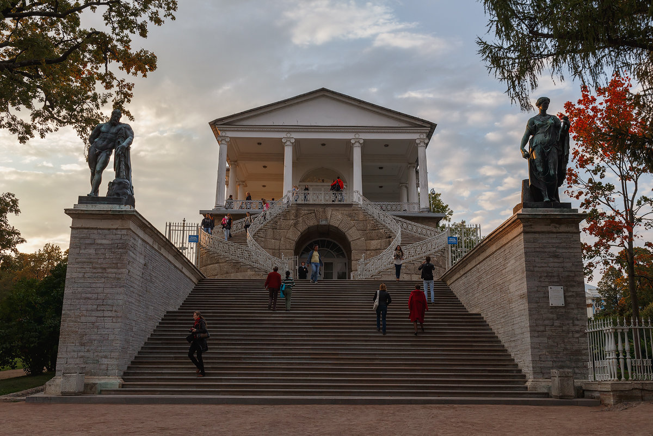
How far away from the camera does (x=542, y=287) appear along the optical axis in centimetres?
1068

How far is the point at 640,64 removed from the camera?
8.65m

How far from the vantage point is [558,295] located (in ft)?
34.8

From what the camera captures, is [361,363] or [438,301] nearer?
[361,363]

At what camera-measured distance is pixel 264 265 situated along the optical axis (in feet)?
70.3

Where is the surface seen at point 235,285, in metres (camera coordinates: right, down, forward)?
(-2.97, 2.19, 17.72)

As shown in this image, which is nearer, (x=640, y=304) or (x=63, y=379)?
(x=63, y=379)

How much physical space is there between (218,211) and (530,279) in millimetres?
21087

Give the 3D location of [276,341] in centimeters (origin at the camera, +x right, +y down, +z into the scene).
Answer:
(-115, 282, 1236)

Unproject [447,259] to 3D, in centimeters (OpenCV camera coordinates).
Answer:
(491, 169, 2203)

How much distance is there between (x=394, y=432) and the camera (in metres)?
6.60

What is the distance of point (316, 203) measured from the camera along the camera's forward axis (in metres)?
26.6

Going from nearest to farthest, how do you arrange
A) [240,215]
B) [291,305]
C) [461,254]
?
[291,305] → [461,254] → [240,215]

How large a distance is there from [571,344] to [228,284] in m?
10.9

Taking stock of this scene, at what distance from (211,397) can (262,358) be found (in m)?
2.38

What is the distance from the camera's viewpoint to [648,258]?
19062mm

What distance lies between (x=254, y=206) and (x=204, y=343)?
20837 millimetres

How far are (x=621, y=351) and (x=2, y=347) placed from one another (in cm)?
1438

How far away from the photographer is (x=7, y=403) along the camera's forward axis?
376 inches

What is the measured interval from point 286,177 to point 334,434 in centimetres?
2473

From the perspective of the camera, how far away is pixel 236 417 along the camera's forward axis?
24.9ft

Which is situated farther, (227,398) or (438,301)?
(438,301)

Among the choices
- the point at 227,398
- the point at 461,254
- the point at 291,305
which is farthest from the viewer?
the point at 461,254
